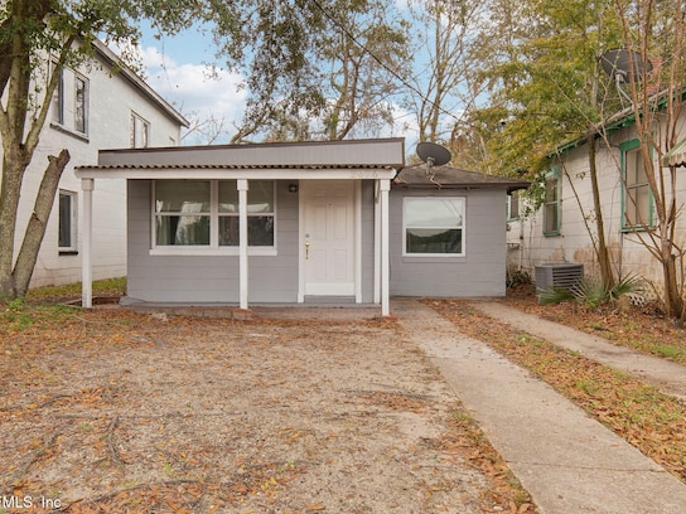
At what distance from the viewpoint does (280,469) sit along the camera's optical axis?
2.88 meters

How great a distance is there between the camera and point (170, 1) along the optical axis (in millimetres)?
7011

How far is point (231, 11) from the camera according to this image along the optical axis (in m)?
9.18

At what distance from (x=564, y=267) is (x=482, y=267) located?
1.64m

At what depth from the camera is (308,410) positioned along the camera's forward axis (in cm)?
390

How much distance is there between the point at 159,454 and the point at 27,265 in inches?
238

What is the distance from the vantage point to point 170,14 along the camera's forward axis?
7.43m

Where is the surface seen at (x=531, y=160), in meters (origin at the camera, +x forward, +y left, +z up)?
(11.85, -4.31, 2.21)

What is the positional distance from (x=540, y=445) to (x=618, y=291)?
6.78 meters

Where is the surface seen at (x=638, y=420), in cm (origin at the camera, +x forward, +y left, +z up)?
(384, -218, -121)

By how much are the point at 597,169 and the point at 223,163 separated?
749 centimetres

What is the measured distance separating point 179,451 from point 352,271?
643 centimetres

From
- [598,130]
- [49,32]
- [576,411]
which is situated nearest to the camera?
[576,411]

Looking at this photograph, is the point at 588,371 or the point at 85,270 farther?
the point at 85,270

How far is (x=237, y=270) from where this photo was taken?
923 cm

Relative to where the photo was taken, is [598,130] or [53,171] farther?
[598,130]

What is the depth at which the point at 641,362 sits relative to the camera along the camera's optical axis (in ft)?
18.9

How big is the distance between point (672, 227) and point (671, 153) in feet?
3.67

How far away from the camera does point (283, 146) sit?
9025mm

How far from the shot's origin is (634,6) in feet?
29.2

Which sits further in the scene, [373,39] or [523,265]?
[373,39]

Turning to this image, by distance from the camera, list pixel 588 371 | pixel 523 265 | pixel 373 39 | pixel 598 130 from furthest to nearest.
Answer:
pixel 373 39 → pixel 523 265 → pixel 598 130 → pixel 588 371

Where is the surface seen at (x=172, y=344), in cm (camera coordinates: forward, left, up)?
(621, 211, -108)
